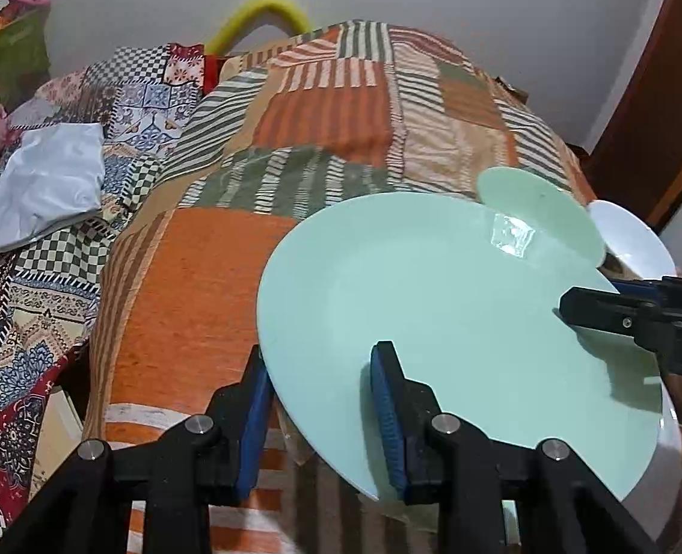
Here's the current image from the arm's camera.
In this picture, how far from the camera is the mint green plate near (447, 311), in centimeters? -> 15.1 cm
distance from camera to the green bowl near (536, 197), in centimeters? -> 35.6 cm
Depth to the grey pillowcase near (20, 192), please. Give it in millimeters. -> 417 mm
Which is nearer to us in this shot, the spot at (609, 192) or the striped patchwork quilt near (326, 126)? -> the striped patchwork quilt near (326, 126)
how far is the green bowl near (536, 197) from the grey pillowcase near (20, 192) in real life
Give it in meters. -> 0.734 m
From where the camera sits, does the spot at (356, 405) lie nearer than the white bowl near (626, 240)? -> yep
